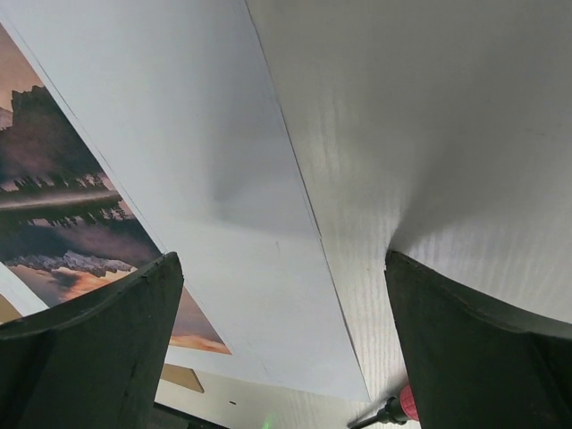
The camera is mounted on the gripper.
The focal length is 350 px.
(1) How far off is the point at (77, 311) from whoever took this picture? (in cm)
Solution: 8.3 cm.
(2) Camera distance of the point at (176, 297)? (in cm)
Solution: 13.8 cm.
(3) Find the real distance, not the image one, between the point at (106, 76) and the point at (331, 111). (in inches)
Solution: 3.5 in.
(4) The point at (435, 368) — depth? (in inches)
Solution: 3.9 in.
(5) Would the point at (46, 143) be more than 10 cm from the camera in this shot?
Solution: Yep.
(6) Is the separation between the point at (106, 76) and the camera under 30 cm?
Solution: Yep.
